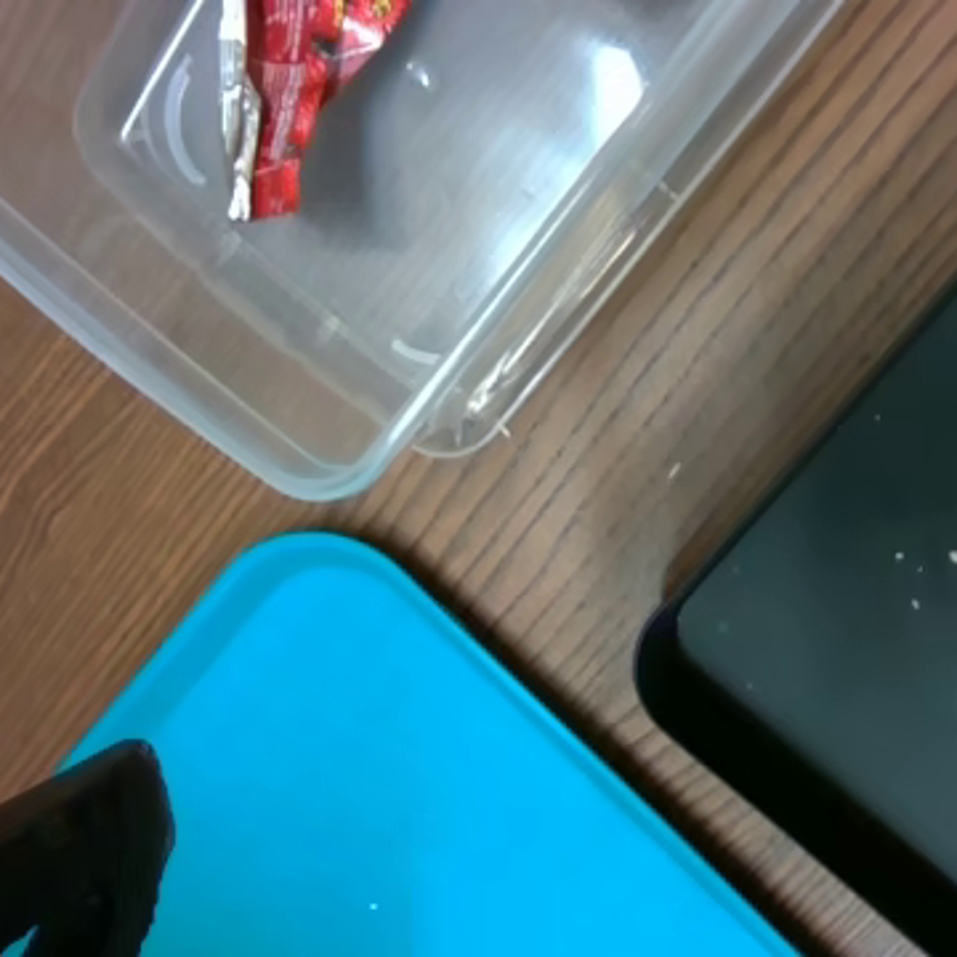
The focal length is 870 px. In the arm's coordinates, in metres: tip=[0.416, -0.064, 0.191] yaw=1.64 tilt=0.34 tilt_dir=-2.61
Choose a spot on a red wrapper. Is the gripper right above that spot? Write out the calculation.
Red wrapper: pixel (320, 38)
Spot straight below the gripper: (671, 505)
Error right in the picture: about -0.106 m
Error up in the picture: about 0.145 m
Picture right, in the arm's axes = (cos(yaw), sin(yaw)) = (cos(1.64), sin(1.64)) = (-0.069, 0.998)
Picture up, in the arm's axes = (-sin(yaw), cos(yaw)) = (-0.998, -0.069)
Move = error right * picture right + error up * picture up = -0.106 * (-0.069, 0.998) + 0.145 * (-0.998, -0.069) = (-0.137, -0.116) m
Goal = tip + move = (0.416, -0.064) + (-0.137, -0.116) = (0.279, -0.180) m
Length of the move = sqrt((-0.137)^2 + (-0.116)^2) = 0.180 m
Lined up (within 0.02 m)? 0.180 >= 0.02, so no
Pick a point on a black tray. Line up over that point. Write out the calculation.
Black tray: pixel (814, 681)
Spot straight below the gripper: (671, 505)
Error right in the picture: about 0.049 m
Error up in the picture: about -0.058 m
Picture right, in the arm's axes = (cos(yaw), sin(yaw)) = (cos(1.64), sin(1.64)) = (-0.069, 0.998)
Picture up, in the arm's axes = (-sin(yaw), cos(yaw)) = (-0.998, -0.069)
Move = error right * picture right + error up * picture up = 0.049 * (-0.069, 0.998) + (-0.058) * (-0.998, -0.069) = (0.055, 0.053) m
Goal = tip + move = (0.416, -0.064) + (0.055, 0.053) = (0.471, -0.011) m
Length of the move = sqrt(0.055^2 + 0.053^2) = 0.076 m
Lined up before moving (within 0.02 m)? 0.076 >= 0.02, so no
